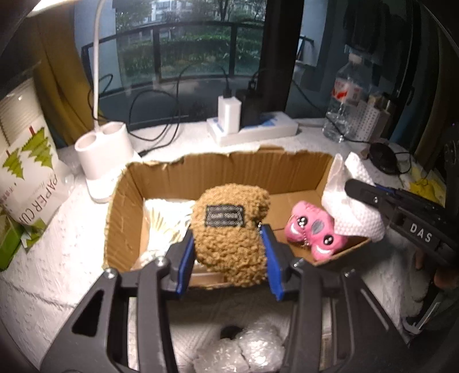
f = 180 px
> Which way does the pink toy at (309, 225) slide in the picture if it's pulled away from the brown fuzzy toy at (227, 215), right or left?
right
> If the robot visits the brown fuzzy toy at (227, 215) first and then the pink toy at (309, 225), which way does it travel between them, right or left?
right
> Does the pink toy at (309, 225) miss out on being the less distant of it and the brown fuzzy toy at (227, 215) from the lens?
yes
